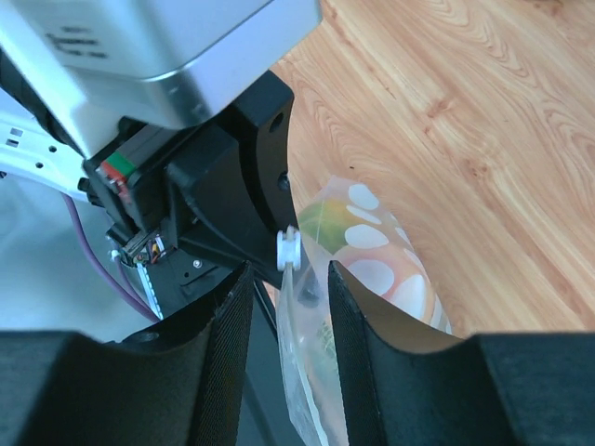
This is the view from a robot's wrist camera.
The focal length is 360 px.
<question>Estimate how far from the lens the white zip slider is. Answer in a sentence.</question>
<answer>The distance between the lens and the white zip slider is 15.5 cm.</answer>
<question>Need the white zip slider's length. Answer in a sentence.</question>
<answer>Measured end to end, the white zip slider is approximately 1.7 cm.</answer>
